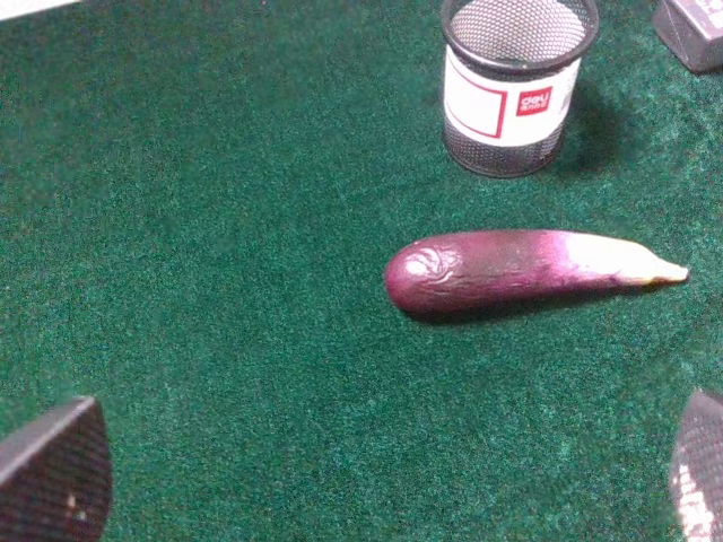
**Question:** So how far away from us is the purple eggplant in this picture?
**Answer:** The camera is 37.6 cm from the purple eggplant.

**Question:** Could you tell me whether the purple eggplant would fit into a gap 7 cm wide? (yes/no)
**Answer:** Yes.

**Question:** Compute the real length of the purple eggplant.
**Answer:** That's around 15.3 cm.

